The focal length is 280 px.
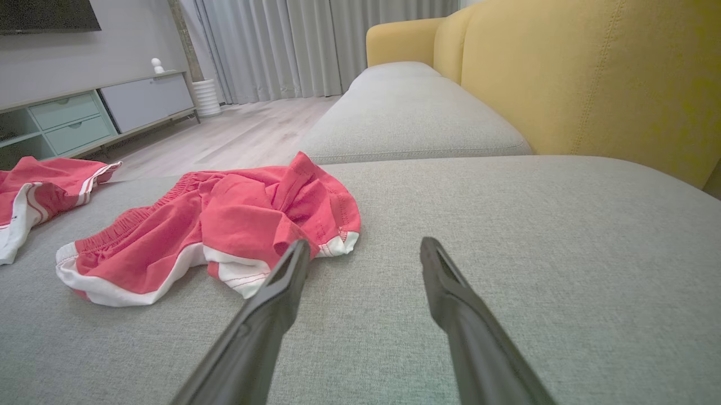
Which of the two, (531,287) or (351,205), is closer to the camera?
(531,287)

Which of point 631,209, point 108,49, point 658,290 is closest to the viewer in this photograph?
point 658,290

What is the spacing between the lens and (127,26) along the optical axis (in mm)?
2342

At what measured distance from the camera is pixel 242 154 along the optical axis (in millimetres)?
1825

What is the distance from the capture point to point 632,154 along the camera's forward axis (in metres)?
0.495

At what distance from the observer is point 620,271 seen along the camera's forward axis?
0.202m

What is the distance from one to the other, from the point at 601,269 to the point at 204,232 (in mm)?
312

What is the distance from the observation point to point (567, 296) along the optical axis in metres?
0.190

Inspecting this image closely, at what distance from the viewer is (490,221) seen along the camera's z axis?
0.264 metres

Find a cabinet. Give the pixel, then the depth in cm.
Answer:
[101, 112], 186.5 cm

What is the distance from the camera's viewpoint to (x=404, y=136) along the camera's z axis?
624mm

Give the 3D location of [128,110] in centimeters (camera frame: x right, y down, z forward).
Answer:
(-178.2, -88.3, 206.6)

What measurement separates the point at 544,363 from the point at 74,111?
2.611 meters

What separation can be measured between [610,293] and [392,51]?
2.856m

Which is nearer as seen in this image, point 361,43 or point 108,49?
point 108,49

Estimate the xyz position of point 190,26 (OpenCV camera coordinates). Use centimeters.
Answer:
(-197.1, -231.3, 311.3)

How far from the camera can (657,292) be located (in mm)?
185

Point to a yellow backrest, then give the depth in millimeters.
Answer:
(591, 79), 468 millimeters

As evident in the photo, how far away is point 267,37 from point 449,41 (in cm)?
266.1
